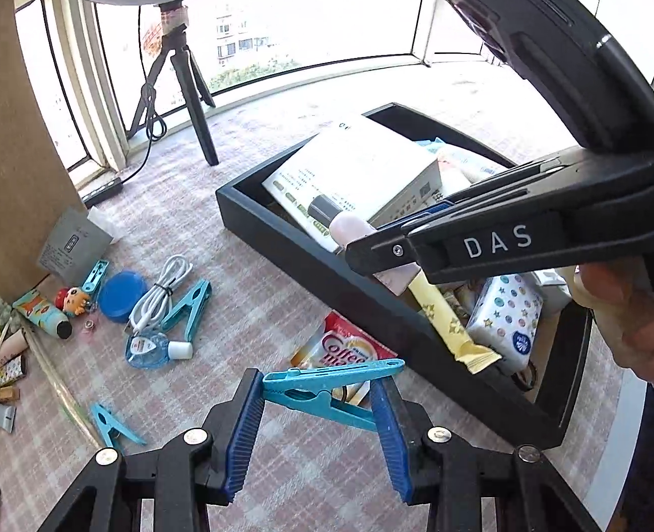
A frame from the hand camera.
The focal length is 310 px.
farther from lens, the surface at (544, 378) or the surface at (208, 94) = The surface at (208, 94)
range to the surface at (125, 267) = 10.3 inches
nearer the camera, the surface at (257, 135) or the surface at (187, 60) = The surface at (187, 60)
